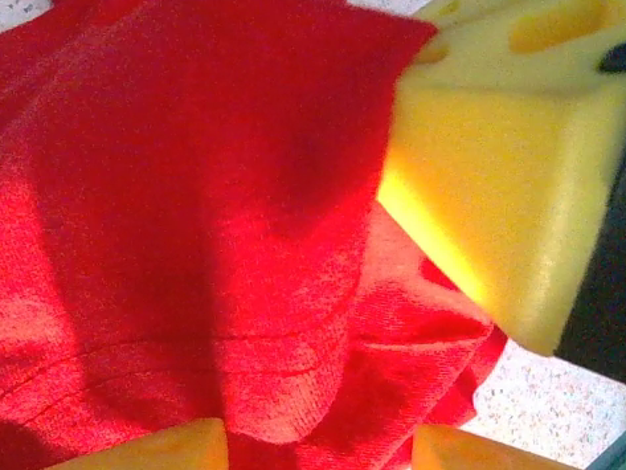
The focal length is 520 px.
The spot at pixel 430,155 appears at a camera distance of 6 centimetres.
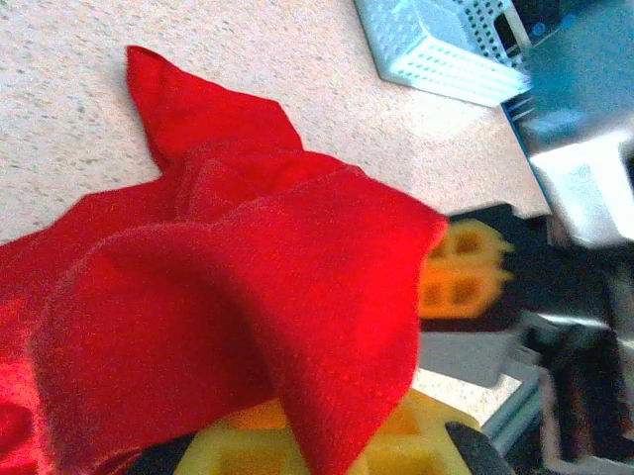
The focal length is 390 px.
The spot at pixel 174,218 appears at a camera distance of 24 centimetres.
